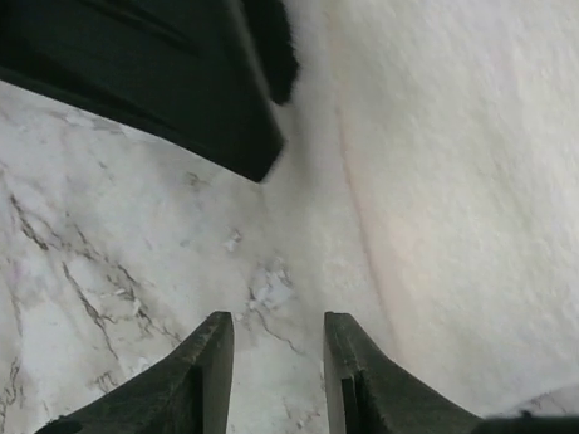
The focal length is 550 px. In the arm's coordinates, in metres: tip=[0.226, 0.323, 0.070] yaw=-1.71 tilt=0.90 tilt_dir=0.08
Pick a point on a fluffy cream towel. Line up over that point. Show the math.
Fluffy cream towel: pixel (564, 103)
Spot straight below the gripper: (326, 303)
Error right in the image ≈ 0.081 m
Error up in the image ≈ 0.066 m
Image right, in the arm's axes = (cos(yaw), sin(yaw)) = (cos(-1.71), sin(-1.71)) = (-0.139, -0.990)
Image up, in the arm's axes = (-sin(yaw), cos(yaw)) = (0.990, -0.139)
Move = error right × image right + error up × image up = 0.081 × (-0.139, -0.990) + 0.066 × (0.990, -0.139) = (0.054, -0.089) m
Goal = tip + move = (0.226, 0.323) + (0.054, -0.089) = (0.280, 0.234) m
Distance to move = √(0.054² + (-0.089)²) = 0.104 m
Lined up before moving (within 0.02 m)? 0.104 ≥ 0.02, so no
